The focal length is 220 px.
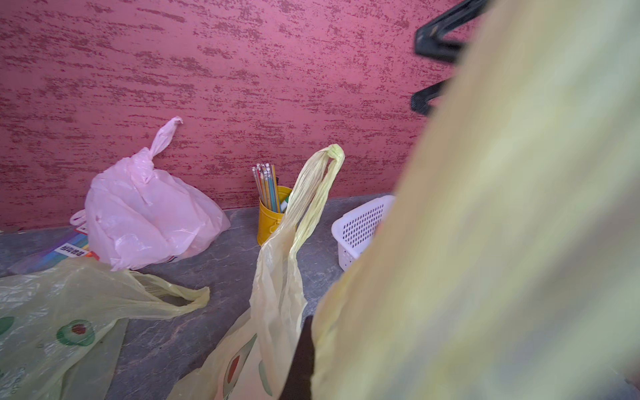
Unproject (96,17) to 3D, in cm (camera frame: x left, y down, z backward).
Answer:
(33.1, -25.4, -33.6)

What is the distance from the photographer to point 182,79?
419 mm

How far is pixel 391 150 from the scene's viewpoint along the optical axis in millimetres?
746

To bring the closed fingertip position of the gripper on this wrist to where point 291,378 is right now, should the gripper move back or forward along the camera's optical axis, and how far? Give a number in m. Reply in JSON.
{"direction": "back", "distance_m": 0.032}

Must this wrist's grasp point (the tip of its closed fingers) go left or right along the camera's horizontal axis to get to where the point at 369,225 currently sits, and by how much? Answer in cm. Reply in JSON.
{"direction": "right", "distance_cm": 13.5}

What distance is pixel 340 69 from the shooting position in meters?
0.523

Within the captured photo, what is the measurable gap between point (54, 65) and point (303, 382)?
0.551 m

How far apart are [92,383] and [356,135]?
673 millimetres

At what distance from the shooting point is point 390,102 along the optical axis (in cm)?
63.5

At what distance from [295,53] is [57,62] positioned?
386mm

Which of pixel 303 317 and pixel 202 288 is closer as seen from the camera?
pixel 202 288

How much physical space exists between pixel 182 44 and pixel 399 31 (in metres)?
0.464

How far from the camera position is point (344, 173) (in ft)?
2.370

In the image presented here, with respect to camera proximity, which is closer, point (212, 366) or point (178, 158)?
point (212, 366)

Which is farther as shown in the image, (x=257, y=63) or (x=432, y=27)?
(x=257, y=63)

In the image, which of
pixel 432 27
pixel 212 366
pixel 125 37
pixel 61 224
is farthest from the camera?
pixel 61 224

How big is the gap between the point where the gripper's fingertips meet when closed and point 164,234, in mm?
356

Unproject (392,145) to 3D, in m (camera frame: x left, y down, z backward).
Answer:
(-0.243, -0.163, -0.733)

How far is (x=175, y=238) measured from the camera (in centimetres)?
36.0

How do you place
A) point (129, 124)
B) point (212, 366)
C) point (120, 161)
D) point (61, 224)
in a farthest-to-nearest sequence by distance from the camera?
1. point (61, 224)
2. point (129, 124)
3. point (120, 161)
4. point (212, 366)

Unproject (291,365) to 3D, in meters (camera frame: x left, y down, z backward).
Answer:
(0.008, 0.047, -0.068)

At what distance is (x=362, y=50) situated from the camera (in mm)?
518

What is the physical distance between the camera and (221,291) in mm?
432

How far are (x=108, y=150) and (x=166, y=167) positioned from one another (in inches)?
3.86

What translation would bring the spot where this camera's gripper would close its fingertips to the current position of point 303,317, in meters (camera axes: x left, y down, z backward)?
(0.027, 0.160, -0.330)

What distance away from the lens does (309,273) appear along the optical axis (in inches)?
19.73

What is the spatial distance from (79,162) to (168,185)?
0.189 m
